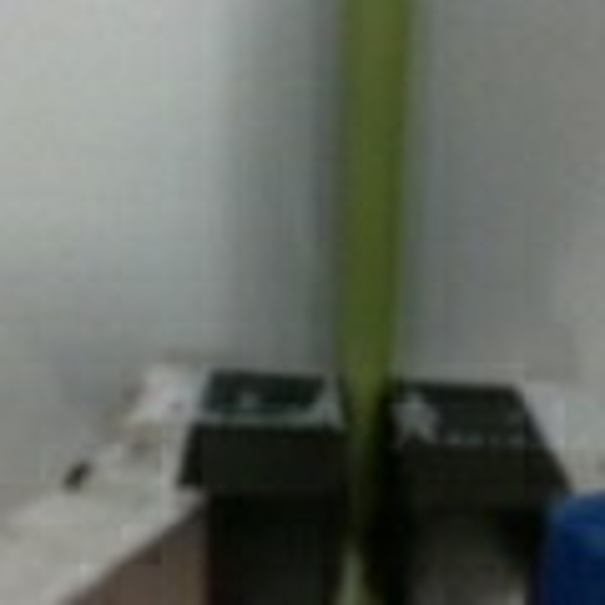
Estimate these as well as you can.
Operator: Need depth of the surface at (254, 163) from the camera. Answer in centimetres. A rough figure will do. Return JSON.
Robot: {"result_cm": 8}
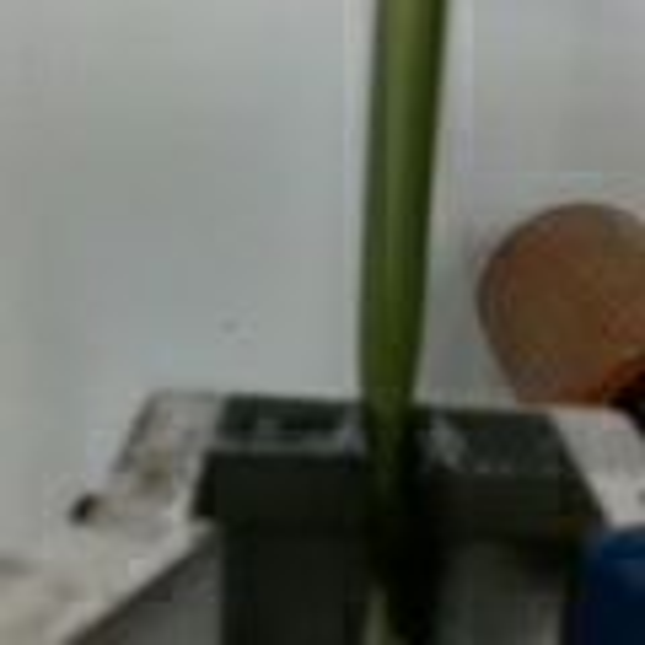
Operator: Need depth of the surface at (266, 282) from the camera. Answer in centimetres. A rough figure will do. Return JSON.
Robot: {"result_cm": 39}
